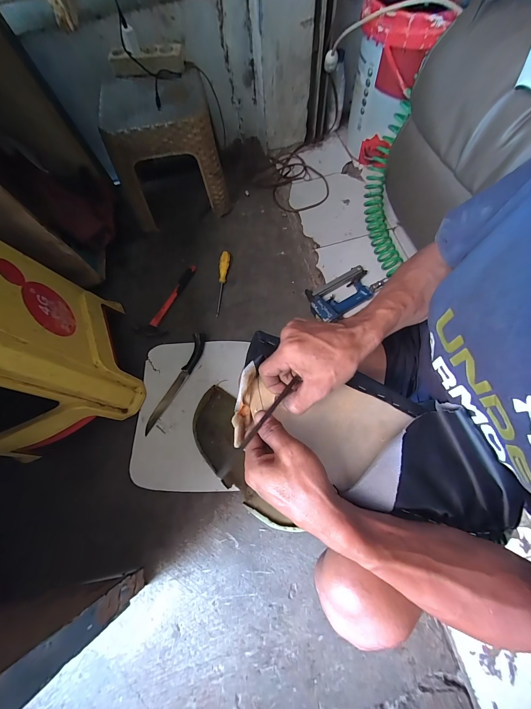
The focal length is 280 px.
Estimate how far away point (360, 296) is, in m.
0.789
